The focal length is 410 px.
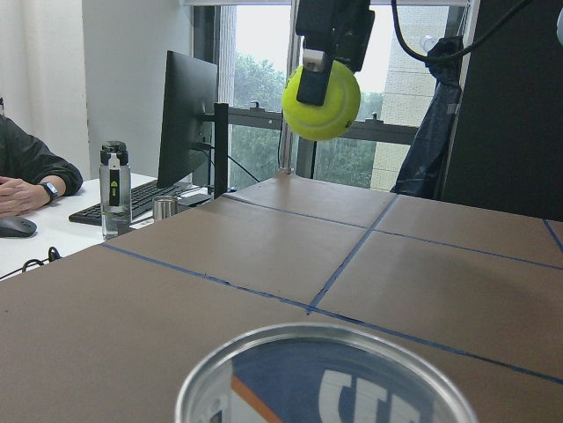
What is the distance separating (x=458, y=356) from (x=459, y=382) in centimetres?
5.2

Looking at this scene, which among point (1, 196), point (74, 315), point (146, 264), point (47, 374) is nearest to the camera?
point (47, 374)

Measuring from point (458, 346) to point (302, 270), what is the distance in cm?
26.5

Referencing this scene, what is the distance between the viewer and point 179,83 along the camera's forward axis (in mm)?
986

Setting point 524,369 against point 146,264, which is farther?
point 146,264

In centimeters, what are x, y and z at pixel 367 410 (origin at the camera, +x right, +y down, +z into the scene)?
(8.2, 18.8, 39.3)

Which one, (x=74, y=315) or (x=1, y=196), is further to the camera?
(x=1, y=196)

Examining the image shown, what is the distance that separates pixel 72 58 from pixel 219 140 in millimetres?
1417

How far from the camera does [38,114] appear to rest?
7.495 ft

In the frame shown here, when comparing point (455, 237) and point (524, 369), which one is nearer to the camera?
point (524, 369)

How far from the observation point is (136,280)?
604 mm

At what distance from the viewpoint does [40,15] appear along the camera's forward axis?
211.9 cm

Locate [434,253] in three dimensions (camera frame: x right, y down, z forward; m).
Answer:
(0.302, 0.078, 0.811)

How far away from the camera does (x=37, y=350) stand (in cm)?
43.7

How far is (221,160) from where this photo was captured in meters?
1.235

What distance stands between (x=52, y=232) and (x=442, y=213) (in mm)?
1016

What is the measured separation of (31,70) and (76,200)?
1.387 m

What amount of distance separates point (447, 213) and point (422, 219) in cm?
12.1

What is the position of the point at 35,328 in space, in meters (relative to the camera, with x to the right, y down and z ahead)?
(-0.286, 0.133, 0.474)

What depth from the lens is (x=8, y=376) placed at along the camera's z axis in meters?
0.395

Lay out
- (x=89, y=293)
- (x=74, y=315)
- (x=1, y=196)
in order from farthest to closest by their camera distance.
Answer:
1. (x=1, y=196)
2. (x=89, y=293)
3. (x=74, y=315)

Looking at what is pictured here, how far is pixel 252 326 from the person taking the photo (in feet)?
1.691

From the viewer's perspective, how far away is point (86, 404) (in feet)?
1.218
